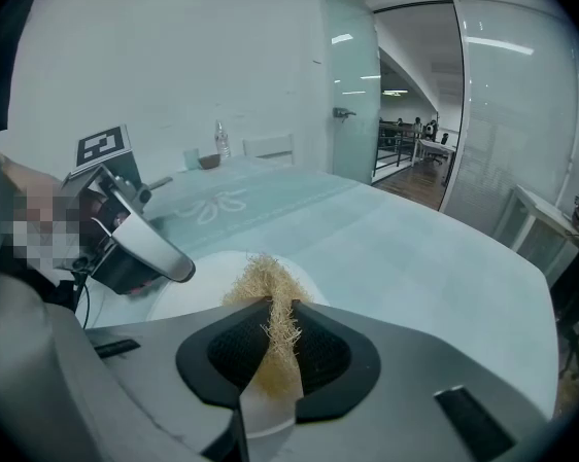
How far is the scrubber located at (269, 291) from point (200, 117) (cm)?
Straight line: 87.6 cm.
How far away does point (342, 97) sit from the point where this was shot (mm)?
Depth: 974 mm.
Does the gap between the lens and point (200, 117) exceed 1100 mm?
No.
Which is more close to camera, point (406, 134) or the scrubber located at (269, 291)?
I'd say the scrubber located at (269, 291).
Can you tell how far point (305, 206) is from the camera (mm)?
Around 273 mm.
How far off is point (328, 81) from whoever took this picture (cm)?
Maybe 85.4 cm.
